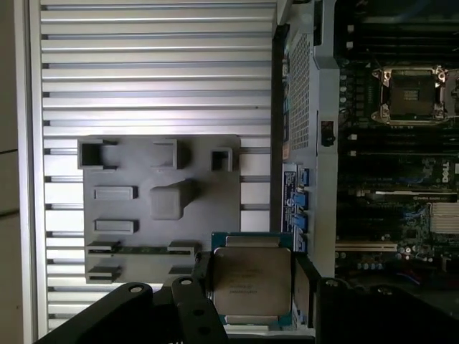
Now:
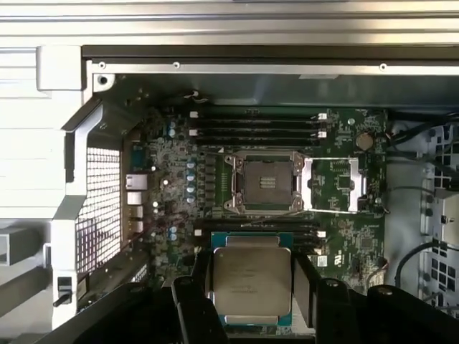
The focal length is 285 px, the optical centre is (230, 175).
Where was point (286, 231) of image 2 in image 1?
[428, 139]
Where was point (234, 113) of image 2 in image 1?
[381, 30]
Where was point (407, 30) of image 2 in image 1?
out of view
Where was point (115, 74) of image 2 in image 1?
out of view
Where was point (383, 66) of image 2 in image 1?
out of view
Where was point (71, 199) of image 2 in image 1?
[321, 60]
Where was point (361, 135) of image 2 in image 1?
out of view
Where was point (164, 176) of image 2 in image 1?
hidden
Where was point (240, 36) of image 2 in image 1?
out of view
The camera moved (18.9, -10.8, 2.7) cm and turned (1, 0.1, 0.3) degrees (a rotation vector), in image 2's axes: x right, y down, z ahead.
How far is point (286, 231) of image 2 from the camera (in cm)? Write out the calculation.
In image 1: (428, 139)
Lens distortion: small
Corrected for the turn = (428, 139) rotated by (-1, -0.1, -0.3) degrees = (427, 143)
Shift in x = 427 - 286 = 141 px
Pixels from centre = 427 - 230 = 197 px
Depth = (focal length · move right - pixels from centre · move ahead) / shift = (285 · 18.9 - 197 · 2.7) / 141 = (5386.5 - 531.9) / 141 = 4854.6 / 141 = 34.4 cm
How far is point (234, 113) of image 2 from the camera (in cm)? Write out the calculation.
In image 1: (381, 30)
Lens distortion: small
Corrected for the turn = (381, 30) rotated by (-1, -0.1, -0.3) degrees = (378, 36)
Shift in x = 378 - 234 = 144 px
Pixels from centre = 378 - 230 = 148 px
Depth = (focal length · move right - pixels from centre · move ahead) / shift = (285 · 18.9 - 148 · 2.7) / 144 = (5386.5 - 399.6) / 144 = 4986.9 / 144 = 34.6 cm
